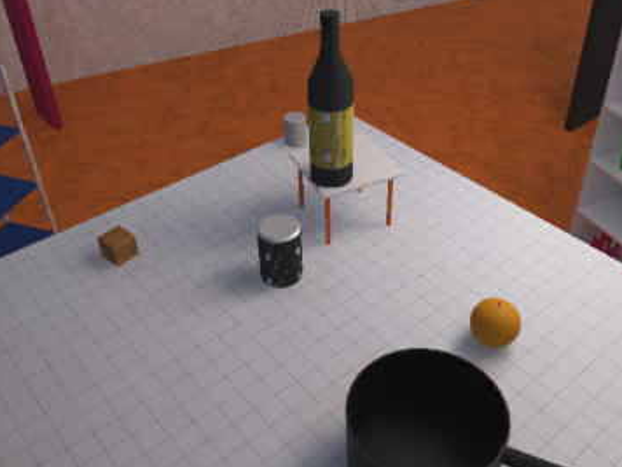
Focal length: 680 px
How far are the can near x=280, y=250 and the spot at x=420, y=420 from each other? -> 0.349 meters or so.
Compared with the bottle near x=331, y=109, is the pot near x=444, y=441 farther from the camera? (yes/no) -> No
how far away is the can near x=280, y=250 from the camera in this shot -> Somewhere near 1.114 meters.
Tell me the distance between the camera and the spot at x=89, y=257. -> Maybe 1.250 meters.
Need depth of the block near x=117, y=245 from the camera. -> Looks like 1.204 meters.
